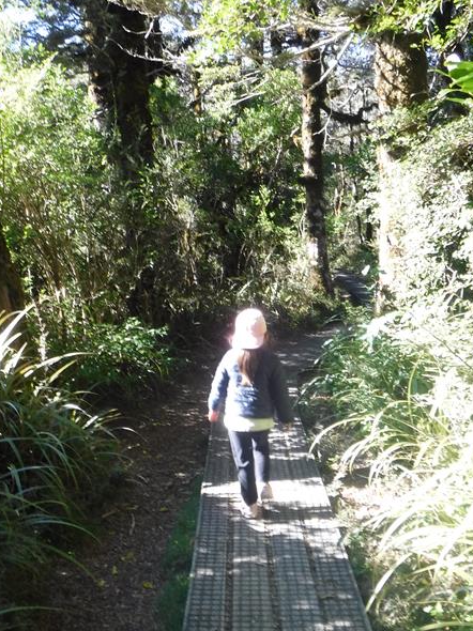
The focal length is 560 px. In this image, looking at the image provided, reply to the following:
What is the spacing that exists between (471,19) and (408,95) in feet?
3.10

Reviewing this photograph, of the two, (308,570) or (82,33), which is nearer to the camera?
(308,570)

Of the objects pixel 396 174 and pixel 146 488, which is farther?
pixel 396 174

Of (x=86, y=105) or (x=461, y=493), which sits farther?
(x=86, y=105)

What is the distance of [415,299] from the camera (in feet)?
19.2

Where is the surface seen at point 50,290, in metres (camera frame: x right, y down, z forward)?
(-2.25, -0.30, 6.75)

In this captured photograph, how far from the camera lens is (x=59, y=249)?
6709 mm

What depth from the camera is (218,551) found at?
3.85 meters

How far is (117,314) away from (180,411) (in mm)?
1735

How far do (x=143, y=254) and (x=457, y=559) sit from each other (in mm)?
6365

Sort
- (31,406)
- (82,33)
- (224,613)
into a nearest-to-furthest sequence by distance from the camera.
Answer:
(224,613), (31,406), (82,33)

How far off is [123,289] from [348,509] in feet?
15.5

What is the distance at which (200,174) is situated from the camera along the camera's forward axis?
33.6ft

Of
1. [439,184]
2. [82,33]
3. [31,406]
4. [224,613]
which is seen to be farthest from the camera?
[82,33]

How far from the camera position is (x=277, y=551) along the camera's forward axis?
386 centimetres

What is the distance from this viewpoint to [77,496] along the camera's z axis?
14.0 feet

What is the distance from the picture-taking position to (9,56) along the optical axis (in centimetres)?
617

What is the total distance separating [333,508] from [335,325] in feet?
26.4

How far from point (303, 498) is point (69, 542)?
6.11 feet

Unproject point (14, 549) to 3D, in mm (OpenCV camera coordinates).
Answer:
(-1284, 1352, 3156)

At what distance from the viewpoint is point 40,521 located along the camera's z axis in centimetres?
342

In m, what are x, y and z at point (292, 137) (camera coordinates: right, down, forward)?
(1.31, -4.16, 13.31)

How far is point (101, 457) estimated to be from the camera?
479 cm
